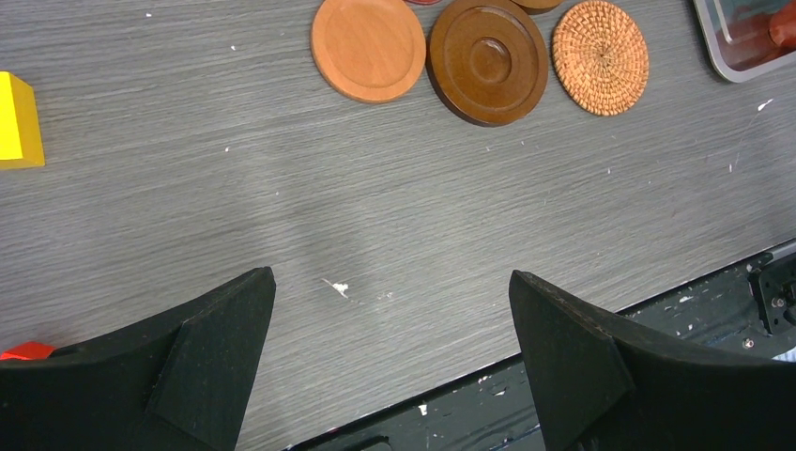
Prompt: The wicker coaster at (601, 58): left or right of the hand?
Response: Hmm, right.

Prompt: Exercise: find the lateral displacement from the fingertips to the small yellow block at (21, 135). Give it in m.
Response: I'd say 0.213 m left.

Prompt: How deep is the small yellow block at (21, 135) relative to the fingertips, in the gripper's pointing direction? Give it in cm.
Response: Approx. 10.7 cm.

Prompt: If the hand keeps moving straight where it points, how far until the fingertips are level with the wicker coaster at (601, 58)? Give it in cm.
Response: 27.5 cm forward.

